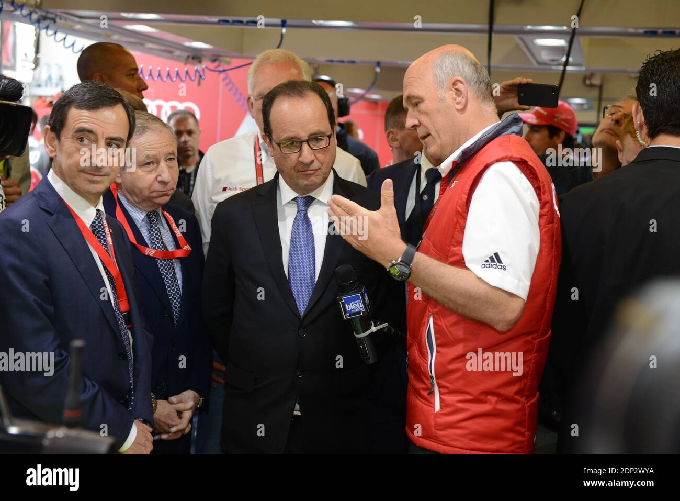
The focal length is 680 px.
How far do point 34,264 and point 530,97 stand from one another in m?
1.60

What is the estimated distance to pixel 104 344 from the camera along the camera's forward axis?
184 cm

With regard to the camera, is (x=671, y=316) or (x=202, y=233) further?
(x=202, y=233)

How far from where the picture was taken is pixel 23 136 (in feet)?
6.67

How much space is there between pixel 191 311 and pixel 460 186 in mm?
1165

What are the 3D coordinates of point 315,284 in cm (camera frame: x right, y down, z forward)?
(-8, 11, 215)

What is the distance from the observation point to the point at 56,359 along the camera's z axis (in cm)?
173

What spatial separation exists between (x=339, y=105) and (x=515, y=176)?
286cm

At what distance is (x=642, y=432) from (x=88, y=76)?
291cm

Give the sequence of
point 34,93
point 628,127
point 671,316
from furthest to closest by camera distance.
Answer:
point 34,93 > point 628,127 > point 671,316

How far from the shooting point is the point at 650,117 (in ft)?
6.16

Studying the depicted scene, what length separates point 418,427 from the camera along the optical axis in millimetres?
1817

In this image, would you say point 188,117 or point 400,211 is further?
point 188,117

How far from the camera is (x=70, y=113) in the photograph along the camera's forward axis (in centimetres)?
192

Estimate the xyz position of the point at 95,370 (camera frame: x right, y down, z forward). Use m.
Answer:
(-0.66, 0.32, 1.84)

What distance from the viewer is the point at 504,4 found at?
319 centimetres

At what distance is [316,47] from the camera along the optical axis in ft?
15.9

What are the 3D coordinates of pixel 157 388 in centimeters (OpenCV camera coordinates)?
(-63, 48, 235)

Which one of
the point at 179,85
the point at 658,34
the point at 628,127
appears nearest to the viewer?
the point at 628,127

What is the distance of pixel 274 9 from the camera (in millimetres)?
3396

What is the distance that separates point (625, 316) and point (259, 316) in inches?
42.3

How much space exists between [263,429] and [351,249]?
0.63m

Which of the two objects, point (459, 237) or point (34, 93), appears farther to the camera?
point (34, 93)
